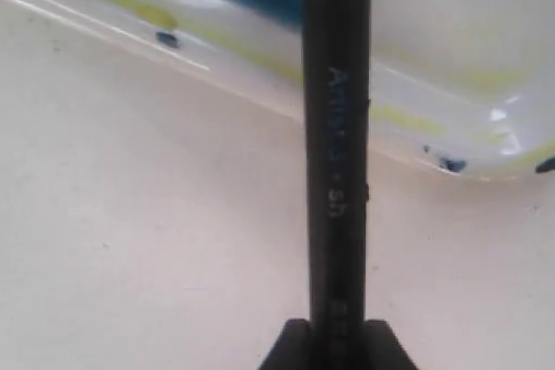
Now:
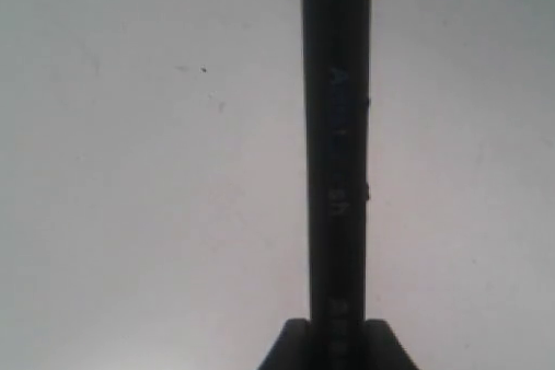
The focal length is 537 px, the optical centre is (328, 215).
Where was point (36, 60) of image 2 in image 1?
out of view
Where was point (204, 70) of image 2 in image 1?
out of view
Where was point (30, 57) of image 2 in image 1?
out of view
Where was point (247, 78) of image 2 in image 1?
out of view
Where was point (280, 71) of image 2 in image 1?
out of view
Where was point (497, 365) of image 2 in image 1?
out of view
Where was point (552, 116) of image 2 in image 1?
out of view
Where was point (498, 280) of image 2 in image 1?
out of view
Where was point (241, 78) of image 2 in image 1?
out of view
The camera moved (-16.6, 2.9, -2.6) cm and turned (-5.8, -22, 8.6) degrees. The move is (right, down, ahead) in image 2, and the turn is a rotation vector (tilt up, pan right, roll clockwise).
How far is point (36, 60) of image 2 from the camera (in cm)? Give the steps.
In image 1: out of view, so can't triangulate
Estimated depth ≈ 22.2 cm
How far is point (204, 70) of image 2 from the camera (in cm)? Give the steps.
In image 1: out of view, so can't triangulate
Estimated depth ≈ 20.9 cm
